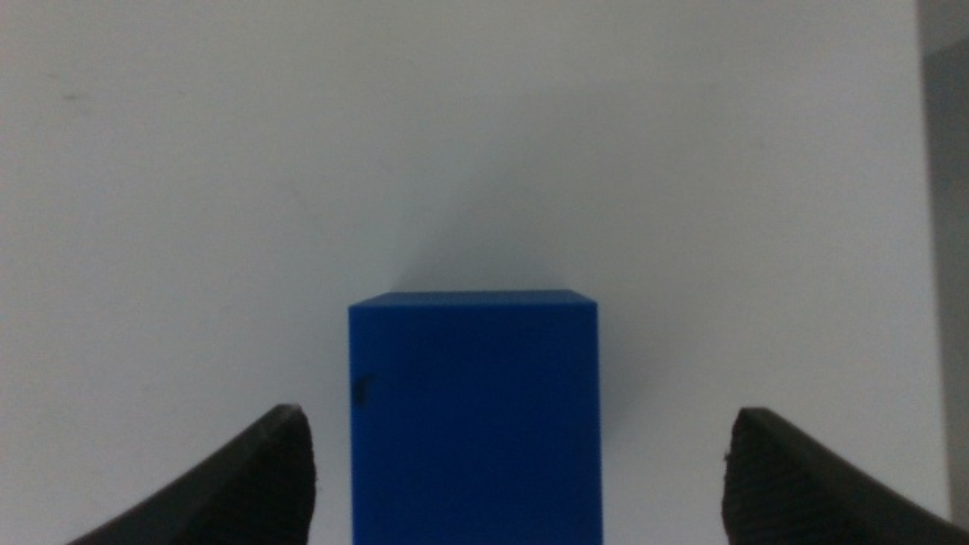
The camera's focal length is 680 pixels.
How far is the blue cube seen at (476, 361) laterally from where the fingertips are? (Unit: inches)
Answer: left: 0.3
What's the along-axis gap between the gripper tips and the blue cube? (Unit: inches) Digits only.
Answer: 0.7
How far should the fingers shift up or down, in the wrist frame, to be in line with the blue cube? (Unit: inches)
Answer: up: 0.4
